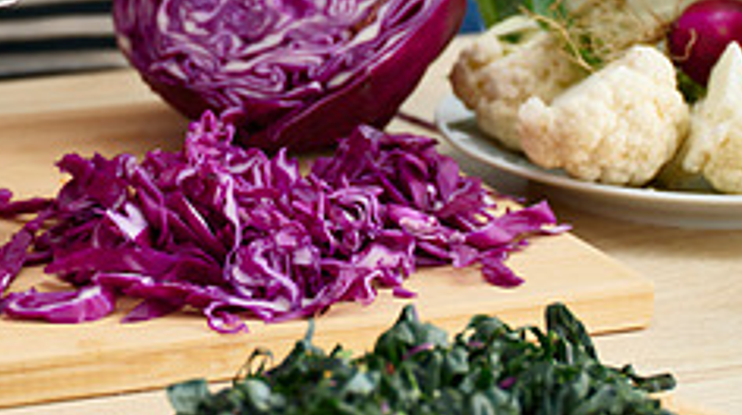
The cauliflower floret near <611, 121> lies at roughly 1104 mm from the camera.
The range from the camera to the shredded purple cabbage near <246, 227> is 1054 mm.
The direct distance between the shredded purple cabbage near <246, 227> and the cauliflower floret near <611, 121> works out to 144 mm.
